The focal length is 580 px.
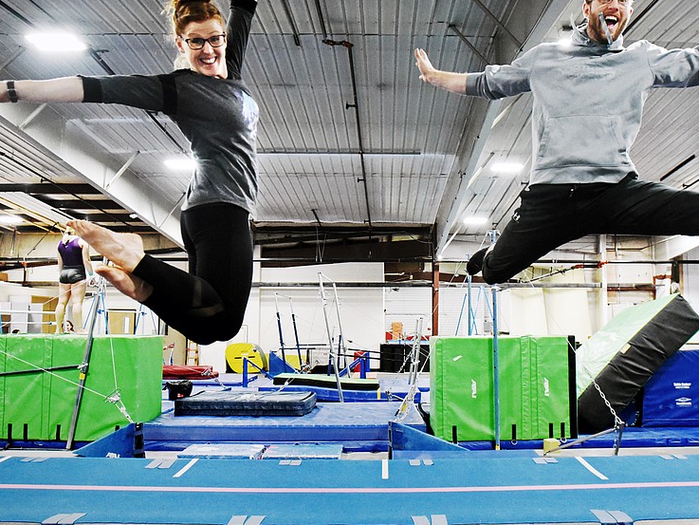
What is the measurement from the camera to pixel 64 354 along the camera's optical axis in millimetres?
5145

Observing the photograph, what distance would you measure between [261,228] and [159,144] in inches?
271

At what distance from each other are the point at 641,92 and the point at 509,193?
942 cm

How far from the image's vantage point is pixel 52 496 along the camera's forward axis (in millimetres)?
3353

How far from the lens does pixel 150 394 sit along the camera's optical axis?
5.66 m

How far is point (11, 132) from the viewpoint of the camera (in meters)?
8.06

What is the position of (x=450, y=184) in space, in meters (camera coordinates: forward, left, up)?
(9.97, -1.79, 1.37)

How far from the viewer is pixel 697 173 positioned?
31.4 feet

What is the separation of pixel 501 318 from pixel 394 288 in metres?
3.12

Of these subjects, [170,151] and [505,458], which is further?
[170,151]

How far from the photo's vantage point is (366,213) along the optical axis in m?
13.5

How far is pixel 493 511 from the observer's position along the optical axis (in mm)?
2967

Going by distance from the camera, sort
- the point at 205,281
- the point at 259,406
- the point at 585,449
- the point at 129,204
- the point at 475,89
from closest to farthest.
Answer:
the point at 205,281 < the point at 475,89 < the point at 585,449 < the point at 259,406 < the point at 129,204

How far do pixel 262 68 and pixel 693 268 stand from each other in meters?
14.9

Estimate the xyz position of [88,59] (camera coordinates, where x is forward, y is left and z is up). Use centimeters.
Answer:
(637, 272, 215)

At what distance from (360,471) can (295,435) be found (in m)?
1.76

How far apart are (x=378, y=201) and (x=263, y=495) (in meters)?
9.42

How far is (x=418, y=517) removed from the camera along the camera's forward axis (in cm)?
287

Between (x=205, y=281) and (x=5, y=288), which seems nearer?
(x=205, y=281)

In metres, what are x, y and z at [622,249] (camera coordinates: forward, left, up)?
(16.45, -8.12, 0.40)

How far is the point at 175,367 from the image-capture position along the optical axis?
34.0ft

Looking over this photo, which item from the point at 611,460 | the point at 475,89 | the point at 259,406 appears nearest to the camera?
the point at 475,89

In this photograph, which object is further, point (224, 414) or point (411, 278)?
point (411, 278)
